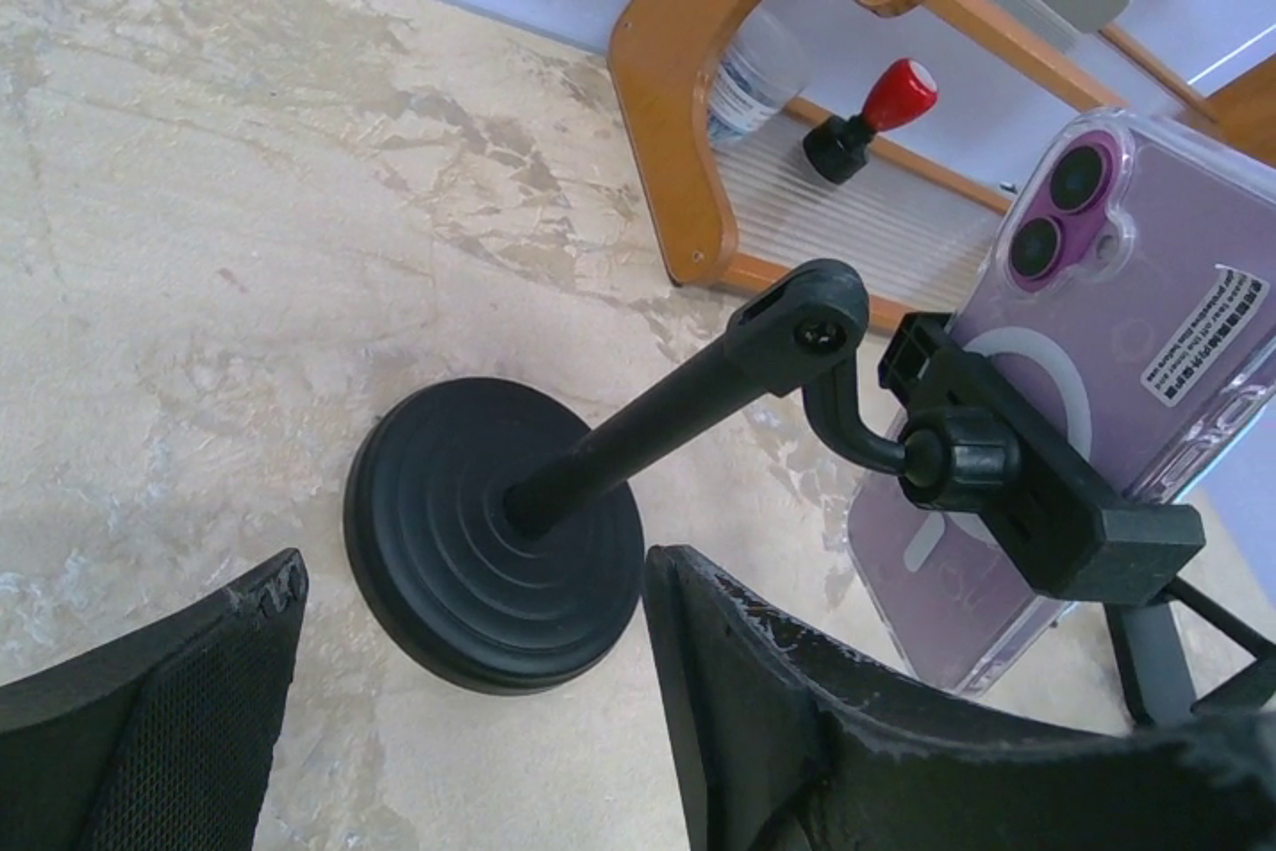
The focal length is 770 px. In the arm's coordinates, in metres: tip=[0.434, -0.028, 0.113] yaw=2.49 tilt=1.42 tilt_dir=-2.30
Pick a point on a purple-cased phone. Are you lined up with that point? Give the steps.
Purple-cased phone: at (1116, 316)
Spot straight below the gripper: (333, 682)
Gap right in the image ≈ 0.111 m
Gap up in the image ≈ 0.052 m
Image right, in the arm's axes = (cos(yaw), sin(yaw)) = (cos(2.49), sin(2.49)) = (-0.795, 0.606)
Image up, in the arm's axes = (-sin(yaw), cos(yaw)) = (-0.606, -0.795)
Move = gap right × image right + gap up × image up = 0.111 × (-0.795, 0.606) + 0.052 × (-0.606, -0.795) = (-0.120, 0.026) m
Goal = tip + move = (0.434, -0.028) + (-0.120, 0.026) = (0.314, -0.002) m
Distance to move = √((-0.120)² + 0.026²) = 0.123 m
Lined up (within 0.02 m)? 0.123 ≥ 0.02, so no
